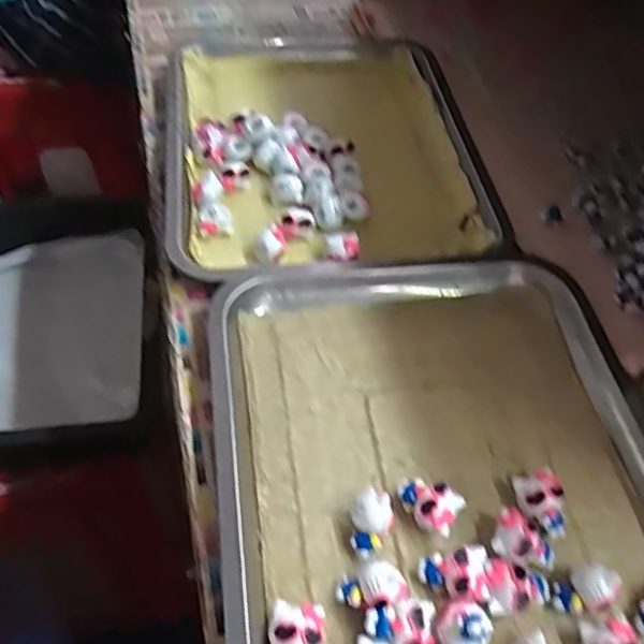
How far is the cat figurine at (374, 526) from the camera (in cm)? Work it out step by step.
Opposite edges: (369, 486), (367, 557)
Real size ≈ 3.8 cm
Size in the image = sqrt((369 - 367)^2 + (557 - 486)^2) = 71 px
Focal length ≈ 620 px
Distance = focal length * real size / size in the image = 620 * 3.8 / 71 = 33.2 cm
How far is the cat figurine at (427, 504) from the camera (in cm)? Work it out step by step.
Opposite edges: (399, 487), (455, 519)
Real size ≈ 3.6 cm
Size in the image = sqrt((455 - 399)^2 + (519 - 487)^2) = 64 px
Distance = focal length * real size / size in the image = 620 * 3.6 / 64 = 34.9 cm
